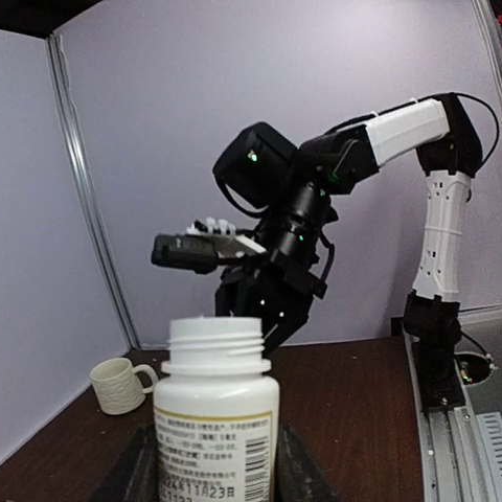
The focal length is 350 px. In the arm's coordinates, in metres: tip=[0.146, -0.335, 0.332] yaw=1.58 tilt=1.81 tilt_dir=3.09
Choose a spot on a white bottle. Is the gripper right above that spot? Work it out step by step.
White bottle: at (215, 405)
Going straight down, the gripper lands at: (216, 444)
Error right in the picture ≈ 0.006 m
Error up in the picture ≈ -0.014 m (measured parallel to the ground, though from here the point appears above the landing spot)
Picture right, in the arm's axes = (cos(yaw), sin(yaw)) = (cos(1.58), sin(1.58)) = (-0.009, 1.000)
Picture up, in the arm's axes = (-sin(yaw), cos(yaw)) = (-1.000, -0.009)
Move = error right × picture right + error up × picture up = 0.006 × (-0.009, 1.000) + (-0.014) × (-1.000, -0.009) = (0.014, 0.006) m
Goal = tip + move = (0.146, -0.335) + (0.014, 0.006) = (0.160, -0.329) m
Length of the move = √(0.014² + 0.006²) = 0.015 m
Lined up (within 0.02 m)? 0.015 < 0.02, so yes
